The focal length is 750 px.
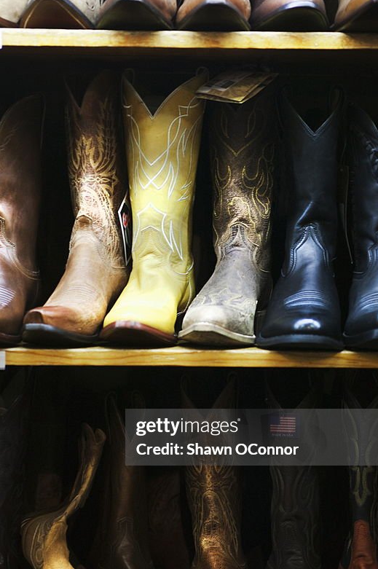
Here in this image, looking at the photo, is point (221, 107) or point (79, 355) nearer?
point (79, 355)

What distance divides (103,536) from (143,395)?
0.29 metres

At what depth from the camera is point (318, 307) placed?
128cm

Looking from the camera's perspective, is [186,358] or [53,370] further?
[53,370]

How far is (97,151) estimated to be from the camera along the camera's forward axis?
58.6 inches

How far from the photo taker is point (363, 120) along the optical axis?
4.61 feet

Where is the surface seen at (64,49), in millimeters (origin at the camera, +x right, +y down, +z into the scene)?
(-231, -434, 1396)

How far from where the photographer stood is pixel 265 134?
1483 mm

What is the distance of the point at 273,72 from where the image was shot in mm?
1453

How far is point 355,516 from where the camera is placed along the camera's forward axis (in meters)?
1.39

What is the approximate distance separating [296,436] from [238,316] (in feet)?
0.94

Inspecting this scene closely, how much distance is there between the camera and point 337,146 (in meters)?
1.44

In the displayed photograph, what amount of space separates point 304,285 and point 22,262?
55 centimetres

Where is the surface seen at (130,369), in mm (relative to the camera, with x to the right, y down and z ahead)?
(-127, 183, 1595)

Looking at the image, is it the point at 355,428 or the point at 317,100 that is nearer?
the point at 355,428

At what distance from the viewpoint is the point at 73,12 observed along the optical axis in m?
1.29

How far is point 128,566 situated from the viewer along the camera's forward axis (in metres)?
1.39

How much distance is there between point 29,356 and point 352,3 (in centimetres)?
81

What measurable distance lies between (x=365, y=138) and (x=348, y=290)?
1.19 ft

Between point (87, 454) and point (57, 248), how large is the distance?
514mm

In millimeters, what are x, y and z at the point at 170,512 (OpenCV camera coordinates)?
(-40, 479, 1548)
